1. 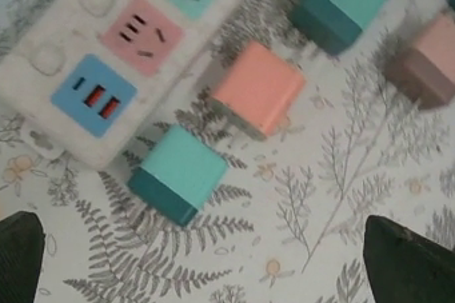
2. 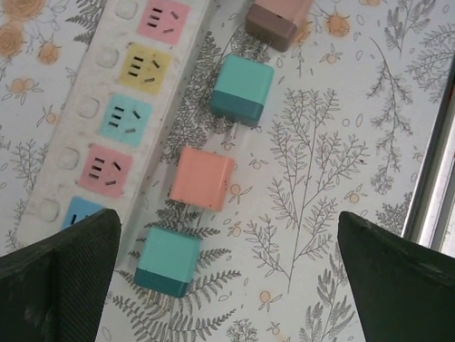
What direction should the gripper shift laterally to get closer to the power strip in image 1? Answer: Left
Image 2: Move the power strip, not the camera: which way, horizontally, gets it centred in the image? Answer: Right
